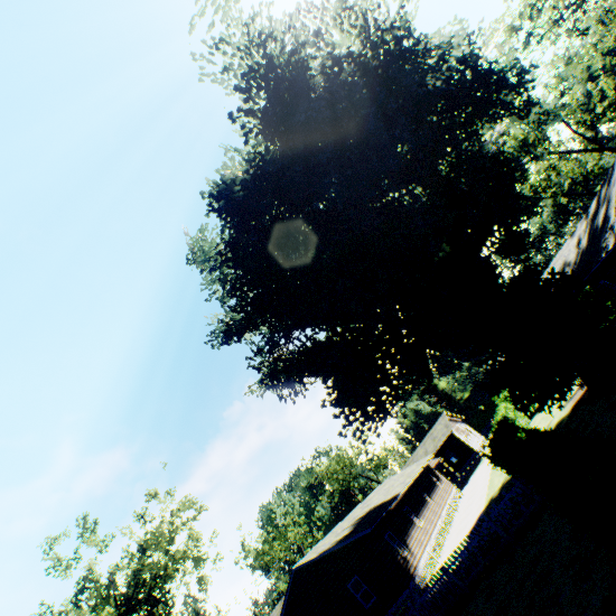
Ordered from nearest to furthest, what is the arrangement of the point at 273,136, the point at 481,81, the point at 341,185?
the point at 273,136, the point at 341,185, the point at 481,81

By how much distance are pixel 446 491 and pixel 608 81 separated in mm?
45533

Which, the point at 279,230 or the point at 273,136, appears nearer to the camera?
the point at 273,136

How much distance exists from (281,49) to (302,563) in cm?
2895

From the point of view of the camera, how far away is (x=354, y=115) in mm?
18726

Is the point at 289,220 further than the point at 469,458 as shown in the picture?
No

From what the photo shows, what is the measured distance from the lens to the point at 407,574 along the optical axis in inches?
858

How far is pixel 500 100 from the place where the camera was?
66.5 ft

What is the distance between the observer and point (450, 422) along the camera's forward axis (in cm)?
5122

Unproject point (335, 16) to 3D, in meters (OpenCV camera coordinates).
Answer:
(1.35, -14.81, 18.71)

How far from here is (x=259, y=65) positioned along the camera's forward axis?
1567cm

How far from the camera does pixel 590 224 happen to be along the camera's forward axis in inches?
932

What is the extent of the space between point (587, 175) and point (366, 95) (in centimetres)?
5322

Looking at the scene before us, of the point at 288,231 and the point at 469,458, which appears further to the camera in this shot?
the point at 469,458

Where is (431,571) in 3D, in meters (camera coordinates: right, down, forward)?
(8.54, 18.32, 24.92)

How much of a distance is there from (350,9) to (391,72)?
5.19 m

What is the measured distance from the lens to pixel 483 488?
96.8 ft

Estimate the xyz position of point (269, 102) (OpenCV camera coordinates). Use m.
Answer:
(-1.73, -8.98, 15.84)

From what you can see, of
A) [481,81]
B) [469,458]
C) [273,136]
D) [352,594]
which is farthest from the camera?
[469,458]

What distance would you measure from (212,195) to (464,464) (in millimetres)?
43602

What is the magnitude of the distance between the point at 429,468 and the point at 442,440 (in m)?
8.42

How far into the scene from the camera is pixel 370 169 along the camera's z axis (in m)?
20.9

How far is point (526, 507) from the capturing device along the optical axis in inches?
639
